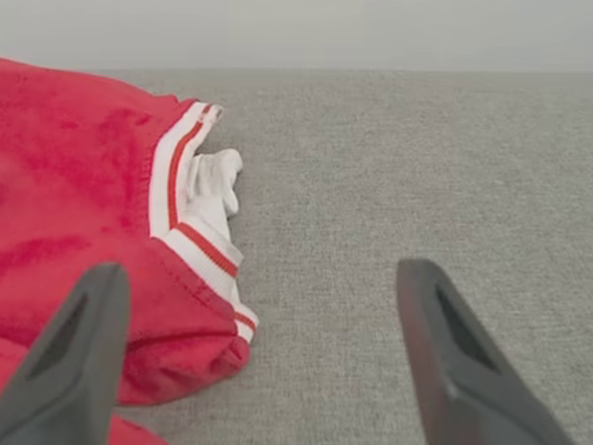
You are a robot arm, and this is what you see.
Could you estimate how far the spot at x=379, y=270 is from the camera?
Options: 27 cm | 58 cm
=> 27 cm
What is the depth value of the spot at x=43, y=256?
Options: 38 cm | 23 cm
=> 23 cm
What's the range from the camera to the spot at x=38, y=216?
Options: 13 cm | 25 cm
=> 25 cm
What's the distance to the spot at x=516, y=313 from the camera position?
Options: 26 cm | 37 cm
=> 26 cm
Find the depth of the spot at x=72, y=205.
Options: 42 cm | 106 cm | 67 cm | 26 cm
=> 26 cm
